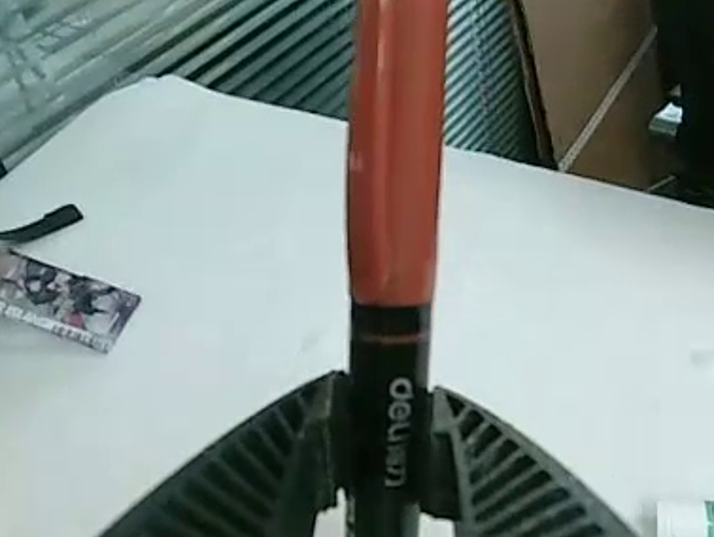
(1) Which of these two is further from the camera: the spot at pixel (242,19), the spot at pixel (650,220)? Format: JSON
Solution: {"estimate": "spot at pixel (242,19)"}
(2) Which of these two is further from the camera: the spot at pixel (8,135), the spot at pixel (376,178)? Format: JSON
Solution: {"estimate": "spot at pixel (8,135)"}
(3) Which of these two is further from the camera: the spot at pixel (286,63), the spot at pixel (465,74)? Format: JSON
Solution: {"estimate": "spot at pixel (465,74)"}
